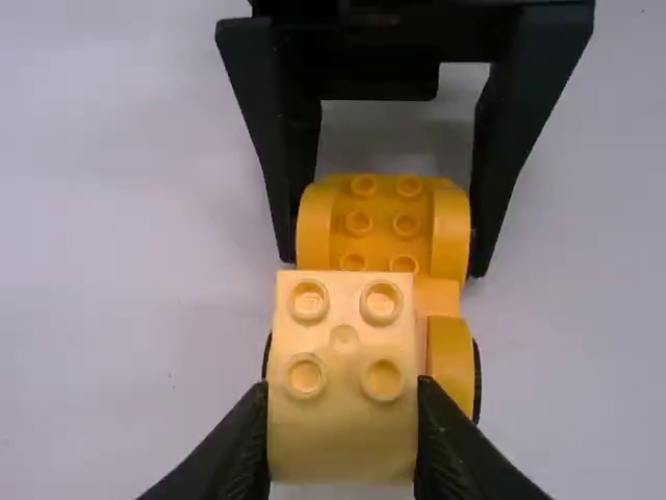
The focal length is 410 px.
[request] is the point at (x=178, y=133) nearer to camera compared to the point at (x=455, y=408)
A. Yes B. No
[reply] B
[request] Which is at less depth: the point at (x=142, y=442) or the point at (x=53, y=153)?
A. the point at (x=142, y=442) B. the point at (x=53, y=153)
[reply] A
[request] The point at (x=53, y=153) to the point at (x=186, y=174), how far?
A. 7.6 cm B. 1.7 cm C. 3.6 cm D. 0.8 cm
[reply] A
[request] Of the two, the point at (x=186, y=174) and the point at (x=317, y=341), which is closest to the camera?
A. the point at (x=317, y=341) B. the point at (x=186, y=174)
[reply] A
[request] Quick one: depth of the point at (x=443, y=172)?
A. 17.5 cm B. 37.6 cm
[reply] A
